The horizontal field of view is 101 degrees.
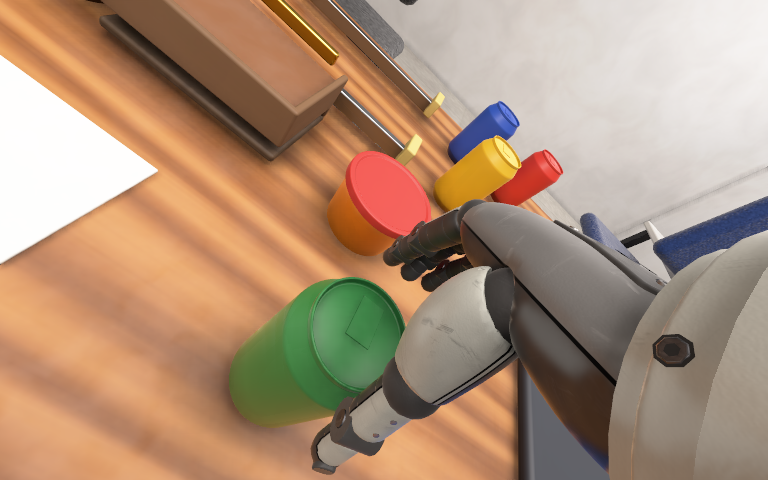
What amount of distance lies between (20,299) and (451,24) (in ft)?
11.101

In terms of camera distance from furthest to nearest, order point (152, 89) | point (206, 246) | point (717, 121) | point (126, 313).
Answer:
point (717, 121) → point (152, 89) → point (206, 246) → point (126, 313)

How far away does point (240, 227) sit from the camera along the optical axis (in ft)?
0.883

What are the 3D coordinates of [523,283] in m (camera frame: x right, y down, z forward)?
(0.030, 0.009, 0.068)

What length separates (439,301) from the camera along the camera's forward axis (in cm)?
8.0

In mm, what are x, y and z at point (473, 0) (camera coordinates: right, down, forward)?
(756, -2022, 2664)

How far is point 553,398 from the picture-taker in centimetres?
5.7

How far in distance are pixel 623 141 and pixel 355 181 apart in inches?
144.07

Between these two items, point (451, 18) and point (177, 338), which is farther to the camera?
point (451, 18)

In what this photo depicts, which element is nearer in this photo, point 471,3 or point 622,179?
point 471,3

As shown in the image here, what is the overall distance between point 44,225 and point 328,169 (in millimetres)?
241

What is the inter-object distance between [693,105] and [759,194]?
949mm

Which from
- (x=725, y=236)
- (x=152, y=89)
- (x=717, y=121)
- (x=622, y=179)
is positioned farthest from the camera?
(x=622, y=179)

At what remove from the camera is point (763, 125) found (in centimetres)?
261.9

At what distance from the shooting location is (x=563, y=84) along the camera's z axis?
2850mm

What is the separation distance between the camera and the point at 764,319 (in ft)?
0.097

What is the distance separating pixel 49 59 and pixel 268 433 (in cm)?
32.2

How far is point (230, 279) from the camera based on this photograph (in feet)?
0.798

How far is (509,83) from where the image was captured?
2971 mm

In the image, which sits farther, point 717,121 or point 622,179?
point 622,179

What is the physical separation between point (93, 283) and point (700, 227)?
1855 mm

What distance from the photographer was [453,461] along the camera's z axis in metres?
0.285

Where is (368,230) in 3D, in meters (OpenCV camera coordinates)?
(-0.015, -0.009, 0.297)
